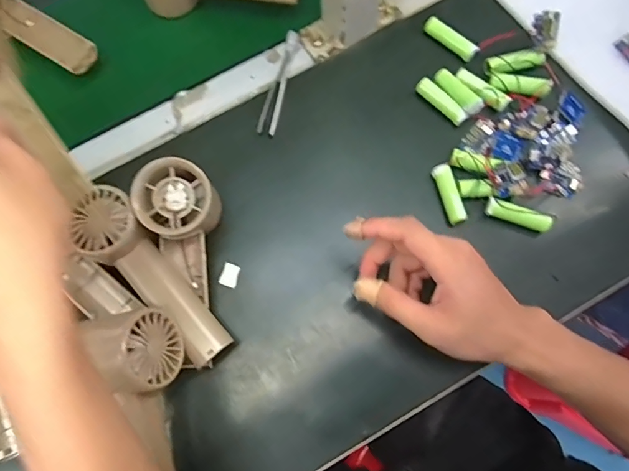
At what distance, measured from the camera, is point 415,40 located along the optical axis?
42.1 cm

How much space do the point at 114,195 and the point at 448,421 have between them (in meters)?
0.429

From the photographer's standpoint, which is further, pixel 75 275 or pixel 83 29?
pixel 83 29

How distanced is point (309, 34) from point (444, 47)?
0.127 metres

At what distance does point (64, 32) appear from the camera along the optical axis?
401 millimetres

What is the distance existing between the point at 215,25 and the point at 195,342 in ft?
1.182

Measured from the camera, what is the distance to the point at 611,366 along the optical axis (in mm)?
330

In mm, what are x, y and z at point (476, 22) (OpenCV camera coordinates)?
(166, -218, 464)

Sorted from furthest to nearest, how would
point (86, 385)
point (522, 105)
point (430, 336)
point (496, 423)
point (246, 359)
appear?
point (496, 423), point (522, 105), point (246, 359), point (430, 336), point (86, 385)

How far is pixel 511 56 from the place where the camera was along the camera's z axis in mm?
418

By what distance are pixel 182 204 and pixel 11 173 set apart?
13.4cm

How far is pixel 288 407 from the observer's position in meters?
0.330

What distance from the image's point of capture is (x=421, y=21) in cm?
42.0

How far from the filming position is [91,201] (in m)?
0.324

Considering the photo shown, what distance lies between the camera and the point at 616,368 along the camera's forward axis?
0.331m

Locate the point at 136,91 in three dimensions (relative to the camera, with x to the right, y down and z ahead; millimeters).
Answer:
(-214, -172, 532)

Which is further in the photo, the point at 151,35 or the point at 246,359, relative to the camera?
the point at 151,35

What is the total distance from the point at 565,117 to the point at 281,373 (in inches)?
12.70

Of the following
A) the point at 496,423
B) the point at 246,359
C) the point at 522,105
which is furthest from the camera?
the point at 496,423

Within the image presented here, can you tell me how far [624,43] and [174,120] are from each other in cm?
41.3

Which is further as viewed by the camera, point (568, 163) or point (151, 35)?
point (151, 35)

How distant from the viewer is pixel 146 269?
1.090ft

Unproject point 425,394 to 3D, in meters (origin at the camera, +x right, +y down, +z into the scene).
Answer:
(0.085, 0.121, 0.334)
